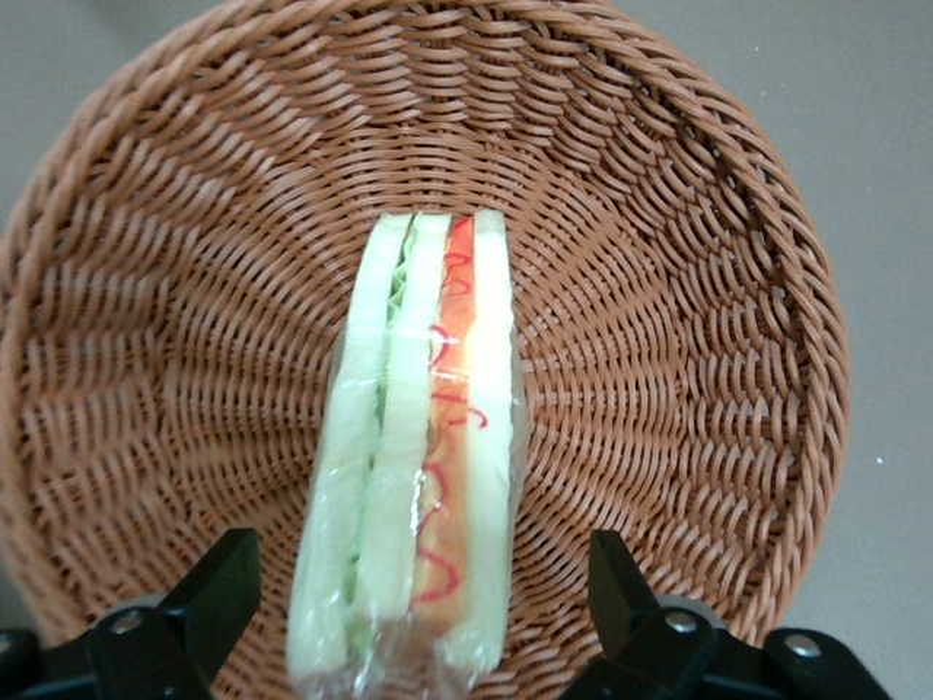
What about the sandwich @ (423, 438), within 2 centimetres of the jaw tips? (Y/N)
N
